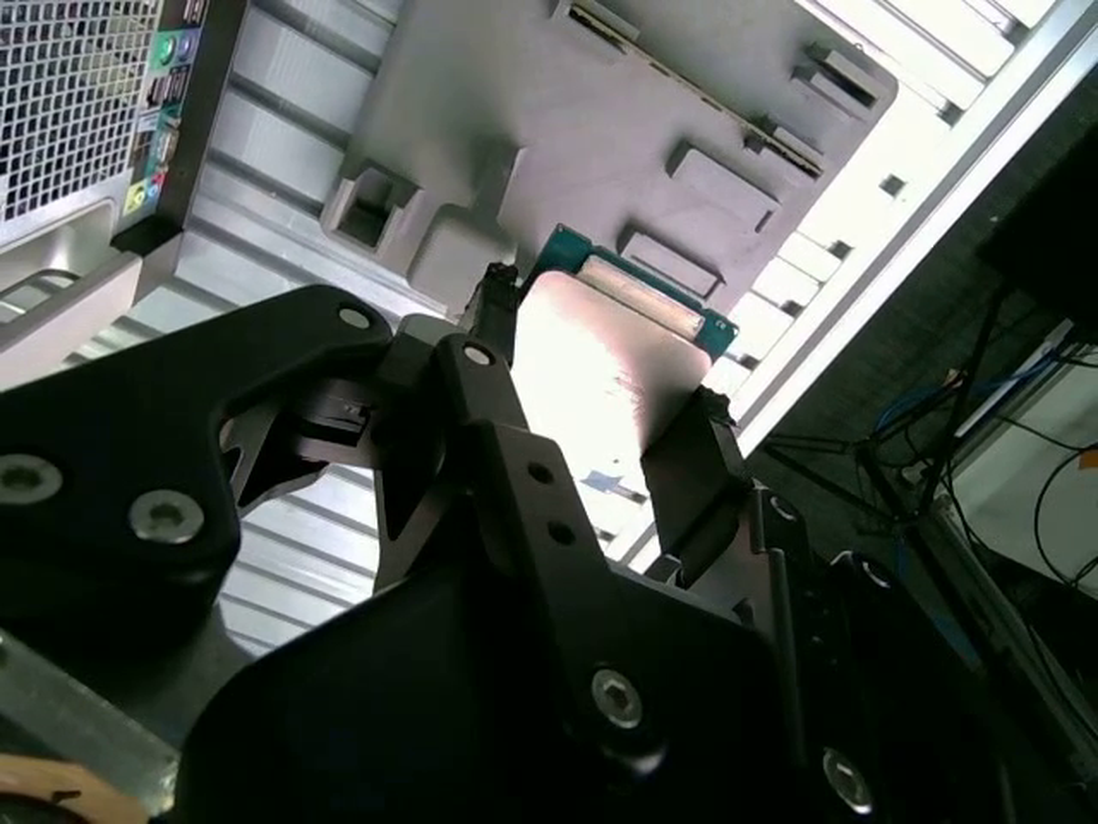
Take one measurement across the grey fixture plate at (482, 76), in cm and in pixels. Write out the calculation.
Real size: about 24.9 cm
Edges: (347, 155), (851, 155)
Apparent size = 851 - 347 = 504 px
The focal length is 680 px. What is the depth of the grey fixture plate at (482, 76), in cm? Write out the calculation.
Depth = focal length * real size / apparent size = 680 * 24.9 / 504 = 33.6 cm
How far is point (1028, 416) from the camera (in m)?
1.22
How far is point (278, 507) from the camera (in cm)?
46.9
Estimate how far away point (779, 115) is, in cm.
32.3
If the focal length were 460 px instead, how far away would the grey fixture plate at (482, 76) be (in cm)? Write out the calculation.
Depth = focal length * real size / apparent size = 460 * 24.9 / 504 = 22.7 cm
